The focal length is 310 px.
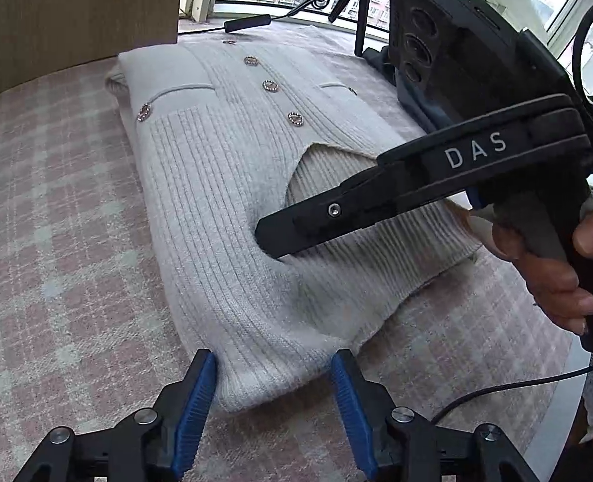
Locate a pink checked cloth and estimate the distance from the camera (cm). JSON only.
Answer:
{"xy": [32, 263], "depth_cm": 12.4}

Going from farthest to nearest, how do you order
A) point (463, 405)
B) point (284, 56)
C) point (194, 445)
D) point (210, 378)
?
point (284, 56)
point (463, 405)
point (210, 378)
point (194, 445)

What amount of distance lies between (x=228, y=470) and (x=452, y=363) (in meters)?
0.154

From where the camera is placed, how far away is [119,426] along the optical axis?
61 mm

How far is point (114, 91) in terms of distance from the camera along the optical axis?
0.188 m

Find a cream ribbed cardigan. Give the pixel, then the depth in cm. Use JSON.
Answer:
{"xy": [220, 178], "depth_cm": 13.9}

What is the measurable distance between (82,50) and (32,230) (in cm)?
23.9

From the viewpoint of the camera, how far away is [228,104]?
0.549 ft

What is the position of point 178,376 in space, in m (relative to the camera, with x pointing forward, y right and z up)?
(0.121, -0.053, -0.060)

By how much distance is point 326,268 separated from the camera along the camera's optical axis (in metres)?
0.146

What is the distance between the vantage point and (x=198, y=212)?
129 millimetres

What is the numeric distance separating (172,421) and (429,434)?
0.232 ft

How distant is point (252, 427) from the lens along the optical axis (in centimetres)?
12.1

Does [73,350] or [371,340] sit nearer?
[73,350]

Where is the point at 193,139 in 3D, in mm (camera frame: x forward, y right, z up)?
(145, -52, 53)

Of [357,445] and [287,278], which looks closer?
[357,445]

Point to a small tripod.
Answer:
[363,6]

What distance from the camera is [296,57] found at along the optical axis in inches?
9.46

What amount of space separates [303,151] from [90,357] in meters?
0.159

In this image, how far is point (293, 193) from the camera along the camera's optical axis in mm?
164
